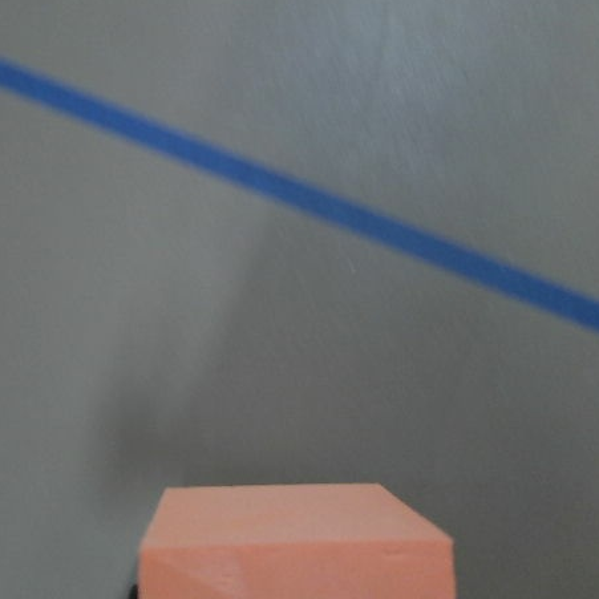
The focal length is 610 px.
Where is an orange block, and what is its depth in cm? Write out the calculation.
Pixel: (314, 539)
Edges: (142, 541), (450, 541)
Span in pixels = 450 − 142 = 308 px
True span ≈ 6.3 cm
Depth = focal length × true span ÷ span in pixels = 610 × 6.3 ÷ 308 = 12.5 cm
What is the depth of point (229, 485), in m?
0.201
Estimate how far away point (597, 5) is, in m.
0.232
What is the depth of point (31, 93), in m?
0.226
